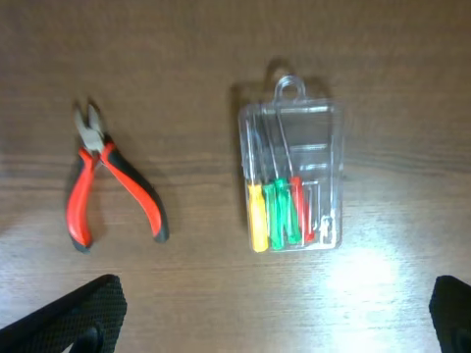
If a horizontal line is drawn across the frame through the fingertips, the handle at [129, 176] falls above it.
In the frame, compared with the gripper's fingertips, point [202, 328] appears lower.
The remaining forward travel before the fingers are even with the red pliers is 0.14 meters.
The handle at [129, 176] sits 0.17 meters from the gripper's fingertips.
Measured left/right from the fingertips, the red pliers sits 0.12 meters left.
